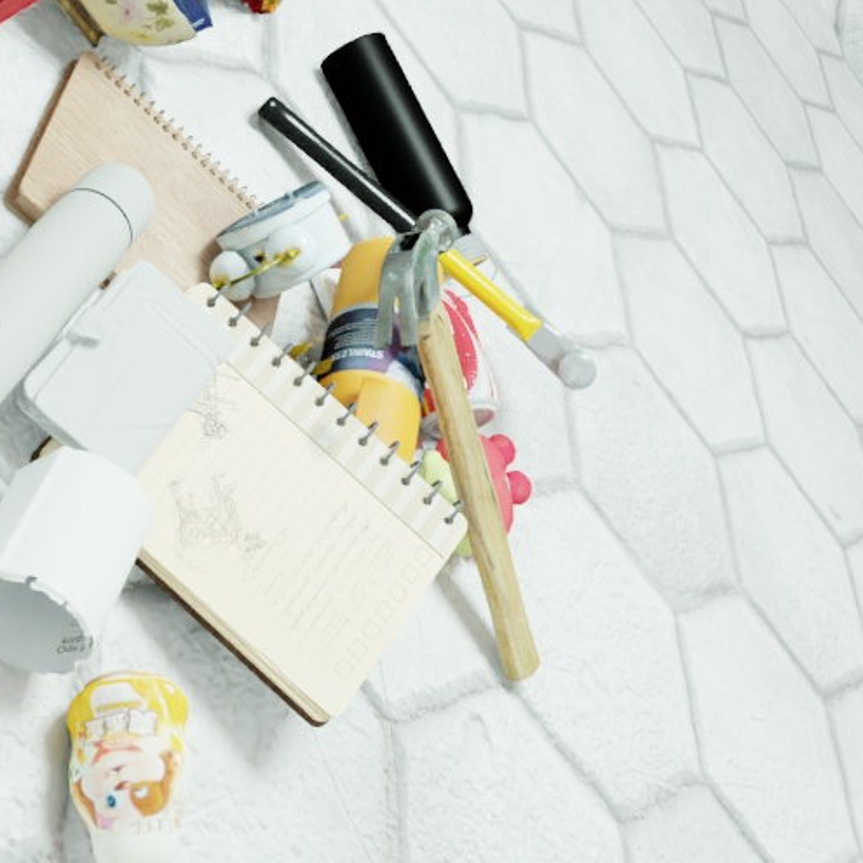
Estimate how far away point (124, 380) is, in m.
0.88
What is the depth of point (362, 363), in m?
1.18
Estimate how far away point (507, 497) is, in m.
1.16
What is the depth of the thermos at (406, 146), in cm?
132.9
